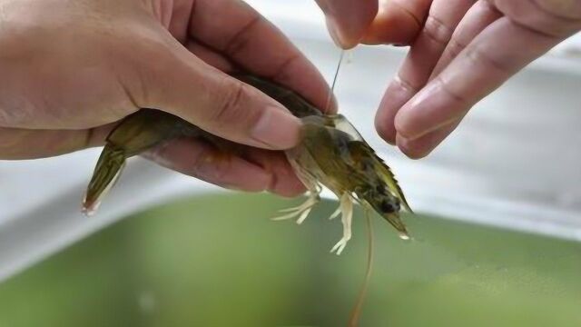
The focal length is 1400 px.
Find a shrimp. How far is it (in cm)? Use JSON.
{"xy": [308, 159], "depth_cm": 53.9}
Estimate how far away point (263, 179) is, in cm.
57.1
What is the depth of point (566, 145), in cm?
62.2
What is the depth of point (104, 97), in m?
0.500
